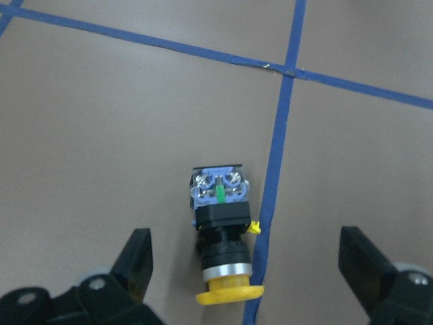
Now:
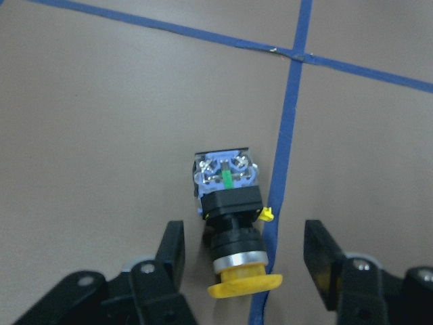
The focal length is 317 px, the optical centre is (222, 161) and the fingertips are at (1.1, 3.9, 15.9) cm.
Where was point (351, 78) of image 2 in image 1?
[339, 92]
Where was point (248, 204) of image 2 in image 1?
[237, 218]
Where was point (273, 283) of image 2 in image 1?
[254, 294]
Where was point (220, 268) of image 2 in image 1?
[208, 277]
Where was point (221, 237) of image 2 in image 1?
[211, 248]
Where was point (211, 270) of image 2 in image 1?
[200, 279]
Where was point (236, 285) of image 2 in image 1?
[220, 294]
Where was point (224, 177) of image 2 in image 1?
[218, 191]
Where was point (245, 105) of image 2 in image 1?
[239, 121]
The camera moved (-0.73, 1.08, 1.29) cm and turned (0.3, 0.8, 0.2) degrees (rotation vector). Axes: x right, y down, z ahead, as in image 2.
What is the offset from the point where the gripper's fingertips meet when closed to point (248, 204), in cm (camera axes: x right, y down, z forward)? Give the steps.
Same point in image 1: (237, 218)
Lens distortion: small
Without the rotation = (237, 218) rotated by (-0.3, -0.8, -0.2) degrees = (233, 220)
Disparity in y = 220 - 204 = 16 px
Pixels from centre = 220 - 161 = 59 px
Depth = (focal length · move down - pixels from centre · move ahead) / disparity = (317 · 1.08 - 59 · 1.29) / 16 = (342.36 - 76.11) / 16 = 266.25 / 16 = 16.6 cm
Right of the camera = (x - centre x) · depth / focal length = (248 - 222) · 16.6 / 317 = 1.4 cm
Down from the camera = (y - centre y) · depth / focal length = (204 - 161) · 16.6 / 317 = 2.3 cm
Offset = (right, down, depth) - fingertips = (1.4, 2.3, 16.6) - (1.1, 3.9, 15.9) = (0.3, -1.6, 0.7) cm
Between the fingers? maybe
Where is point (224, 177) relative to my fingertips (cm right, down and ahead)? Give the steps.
Same point in image 1: (218, 191)
Lens distortion: small
Without the rotation = (218, 191) rotated by (-0.3, -0.8, -0.2) degrees = (214, 193)
Disparity in y = 193 - 177 = 16 px
Pixels from centre = 193 - 161 = 32 px
Depth = (focal length · move down - pixels from centre · move ahead) / disparity = (317 · 1.08 - 32 · 1.29) / 16 = (342.36 - 41.28) / 16 = 301.08 / 16 = 18.8 cm
Right of the camera = (x - centre x) · depth / focal length = (224 - 222) · 18.8 / 317 = 0.1 cm
Down from the camera = (y - centre y) · depth / focal length = (177 - 161) · 18.8 / 317 = 0.9 cm
Offset = (right, down, depth) - fingertips = (0.1, 0.9, 18.8) - (1.1, 3.9, 15.9) = (-1.0, -3.0, 2.9) cm
Between the fingers? no
